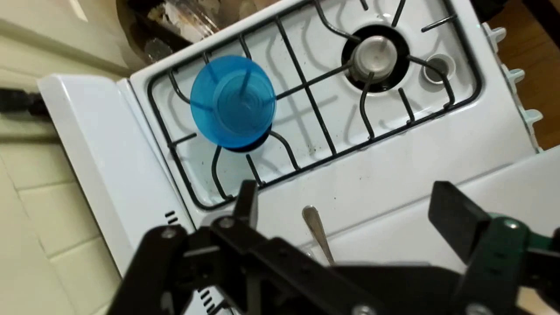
Question: Would a 0.085m slot accommodate the blue bowl at column 236, row 103 widthwise? (Y/N)
Answer: N

